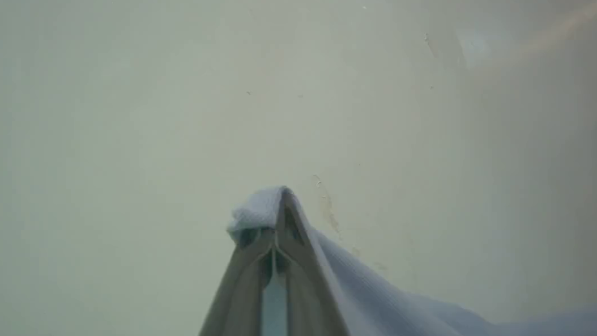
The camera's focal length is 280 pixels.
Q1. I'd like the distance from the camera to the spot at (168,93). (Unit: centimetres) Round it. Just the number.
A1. 41

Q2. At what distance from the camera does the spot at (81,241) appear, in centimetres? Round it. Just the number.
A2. 34

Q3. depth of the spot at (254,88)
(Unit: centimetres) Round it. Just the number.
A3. 48

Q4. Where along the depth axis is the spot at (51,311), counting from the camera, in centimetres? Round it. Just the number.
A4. 32

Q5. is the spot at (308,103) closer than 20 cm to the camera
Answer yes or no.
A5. No

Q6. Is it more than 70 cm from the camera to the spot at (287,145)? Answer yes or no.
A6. No

